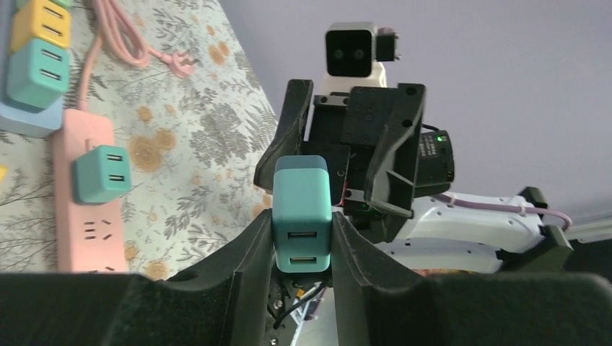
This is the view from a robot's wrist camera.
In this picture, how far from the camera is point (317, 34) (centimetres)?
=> Maybe 67.2 cm.
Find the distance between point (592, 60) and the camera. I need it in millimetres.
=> Close to 556 mm.
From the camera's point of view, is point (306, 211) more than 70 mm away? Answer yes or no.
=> yes
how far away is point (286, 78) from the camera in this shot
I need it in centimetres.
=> Around 73.2 cm.
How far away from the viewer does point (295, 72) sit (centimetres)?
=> Close to 72.0 cm.
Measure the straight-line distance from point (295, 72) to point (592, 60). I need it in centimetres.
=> The distance is about 56.8 cm.
